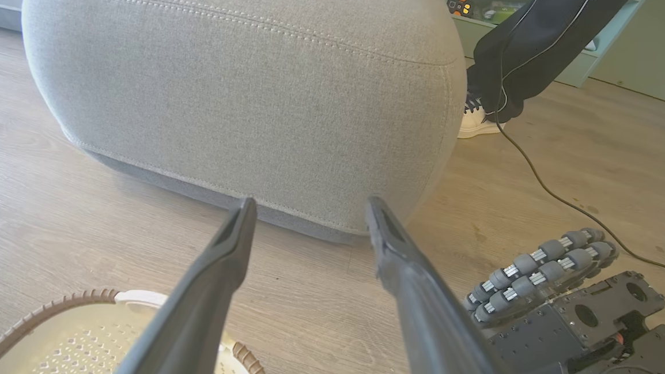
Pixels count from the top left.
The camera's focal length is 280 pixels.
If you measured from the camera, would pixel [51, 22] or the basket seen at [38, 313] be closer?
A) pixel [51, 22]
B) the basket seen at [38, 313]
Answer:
B) the basket seen at [38, 313]
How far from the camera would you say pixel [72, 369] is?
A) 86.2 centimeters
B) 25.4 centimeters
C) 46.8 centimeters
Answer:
B) 25.4 centimeters
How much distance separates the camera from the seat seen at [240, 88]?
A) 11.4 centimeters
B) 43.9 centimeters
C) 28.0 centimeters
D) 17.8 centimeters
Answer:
C) 28.0 centimeters
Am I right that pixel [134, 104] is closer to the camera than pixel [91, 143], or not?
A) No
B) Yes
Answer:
B) Yes
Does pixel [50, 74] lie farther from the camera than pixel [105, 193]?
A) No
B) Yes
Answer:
A) No
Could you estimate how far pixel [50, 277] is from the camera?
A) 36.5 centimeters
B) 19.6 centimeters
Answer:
A) 36.5 centimeters
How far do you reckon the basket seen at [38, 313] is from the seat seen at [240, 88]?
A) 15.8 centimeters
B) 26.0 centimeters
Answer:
B) 26.0 centimeters
